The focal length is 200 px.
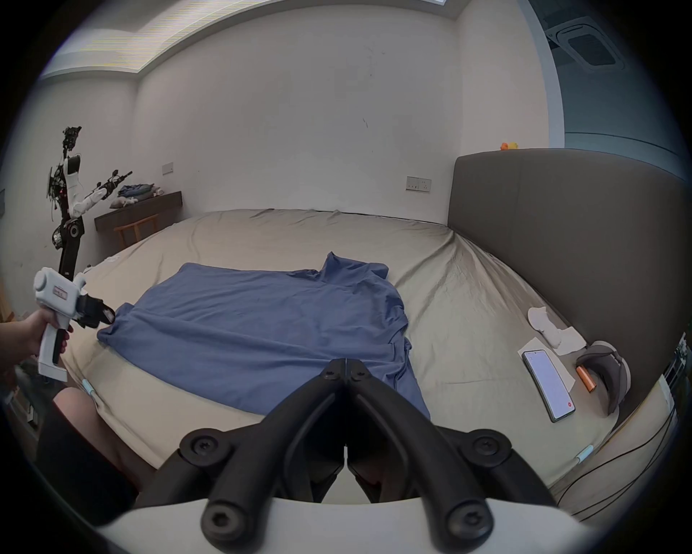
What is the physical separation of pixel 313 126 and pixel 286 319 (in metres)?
1.348

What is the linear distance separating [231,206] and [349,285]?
1451 mm

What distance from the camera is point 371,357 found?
0.304 m

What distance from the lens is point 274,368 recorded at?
0.276m

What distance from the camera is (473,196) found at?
940mm

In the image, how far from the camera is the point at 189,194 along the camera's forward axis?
54.46 inches

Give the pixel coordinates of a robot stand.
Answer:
(70,225)

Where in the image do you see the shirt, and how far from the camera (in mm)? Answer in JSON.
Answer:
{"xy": [262, 322], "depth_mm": 369}

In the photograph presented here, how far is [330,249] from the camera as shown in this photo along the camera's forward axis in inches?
28.72

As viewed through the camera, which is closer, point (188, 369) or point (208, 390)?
point (208, 390)

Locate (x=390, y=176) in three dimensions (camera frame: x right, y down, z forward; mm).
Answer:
(308, -687, 1273)

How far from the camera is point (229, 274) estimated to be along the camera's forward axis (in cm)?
52.6

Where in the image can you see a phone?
[548, 387]

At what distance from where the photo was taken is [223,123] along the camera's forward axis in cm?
110.5

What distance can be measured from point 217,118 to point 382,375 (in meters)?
1.931

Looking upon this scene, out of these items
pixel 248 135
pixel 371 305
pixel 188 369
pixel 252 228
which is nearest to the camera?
pixel 188 369

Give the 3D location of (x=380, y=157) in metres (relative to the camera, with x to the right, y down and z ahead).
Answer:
(0.233, -0.808, 1.217)

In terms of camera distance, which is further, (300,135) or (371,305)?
(300,135)

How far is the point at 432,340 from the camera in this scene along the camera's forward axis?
0.344 meters

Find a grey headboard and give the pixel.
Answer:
(562,243)

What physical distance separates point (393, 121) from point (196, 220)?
59.94 inches
